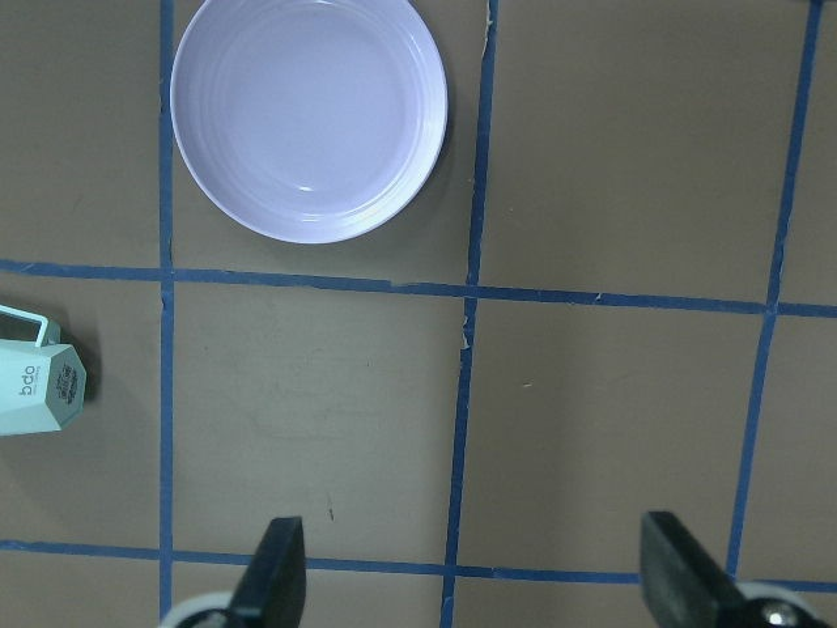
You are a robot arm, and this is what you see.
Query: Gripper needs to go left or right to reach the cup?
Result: left
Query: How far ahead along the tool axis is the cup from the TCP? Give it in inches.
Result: 10.5 inches
